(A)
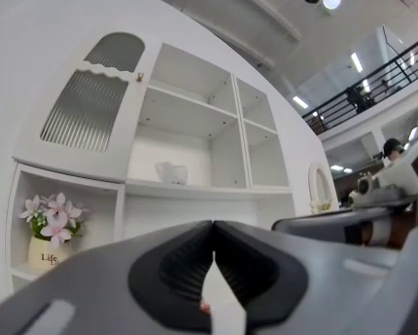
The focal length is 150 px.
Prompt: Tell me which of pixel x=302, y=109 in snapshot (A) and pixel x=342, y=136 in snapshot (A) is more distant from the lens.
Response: Pixel x=302, y=109 in snapshot (A)

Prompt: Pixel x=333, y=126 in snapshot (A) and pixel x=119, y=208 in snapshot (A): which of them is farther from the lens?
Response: Pixel x=333, y=126 in snapshot (A)

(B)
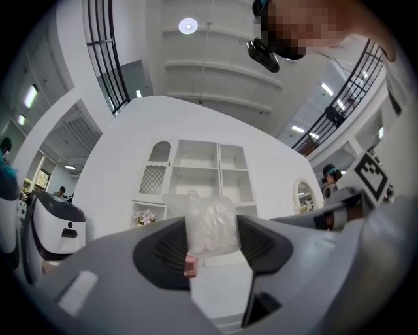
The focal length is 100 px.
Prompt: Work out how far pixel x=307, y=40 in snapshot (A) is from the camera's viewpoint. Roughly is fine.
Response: 3.1 m

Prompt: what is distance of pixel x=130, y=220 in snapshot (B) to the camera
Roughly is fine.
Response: 0.5 m

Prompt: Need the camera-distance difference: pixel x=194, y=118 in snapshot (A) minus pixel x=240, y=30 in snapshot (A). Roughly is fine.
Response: -2.7 m

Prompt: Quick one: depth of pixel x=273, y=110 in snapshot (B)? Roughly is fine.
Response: 4.4 m

